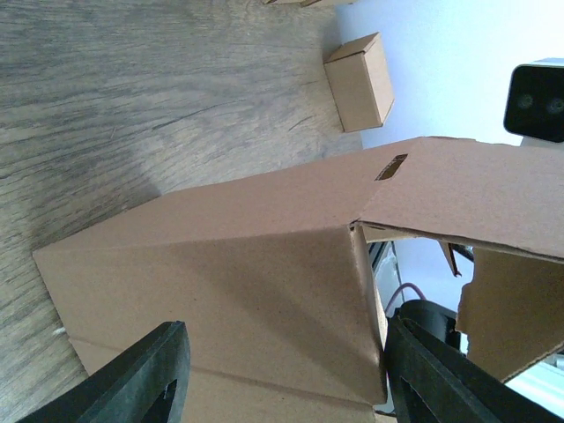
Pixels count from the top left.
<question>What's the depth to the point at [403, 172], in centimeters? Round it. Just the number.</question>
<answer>12</answer>
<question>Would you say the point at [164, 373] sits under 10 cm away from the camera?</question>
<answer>Yes</answer>
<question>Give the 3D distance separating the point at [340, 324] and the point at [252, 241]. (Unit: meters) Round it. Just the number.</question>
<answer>0.03</answer>
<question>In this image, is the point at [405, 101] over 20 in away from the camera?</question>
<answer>Yes</answer>
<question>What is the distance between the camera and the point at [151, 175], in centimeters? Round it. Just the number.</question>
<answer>24</answer>
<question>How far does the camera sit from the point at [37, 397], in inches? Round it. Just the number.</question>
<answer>7</answer>
